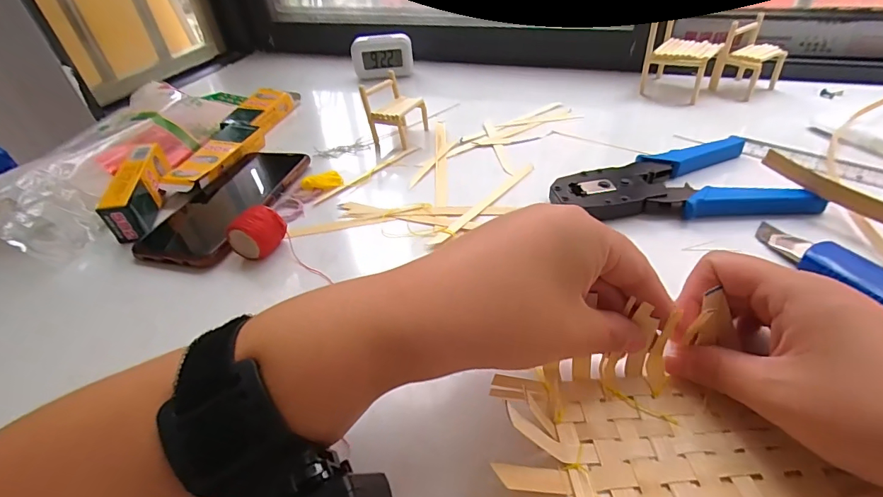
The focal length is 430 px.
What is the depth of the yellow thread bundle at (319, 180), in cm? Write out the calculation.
Edge pixels: (300, 188), (341, 177)
Physical span across the line of sight ≈ 4.0 cm
Span in the image = √((341 - 300)² + (188 - 177)²) = 42 px
Distance = focal length · physical span / span in the image = 430 · 4.0 / 42 = 41.0 cm
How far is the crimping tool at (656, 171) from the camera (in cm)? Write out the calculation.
Edge pixels: (552, 202), (816, 195)
Physical span across the line of sight ≈ 22.1 cm
Span in the image = √((816 - 552)² + (202 - 195)²) = 264 px
Distance = focal length · physical span / span in the image = 430 · 22.1 / 264 = 36.0 cm
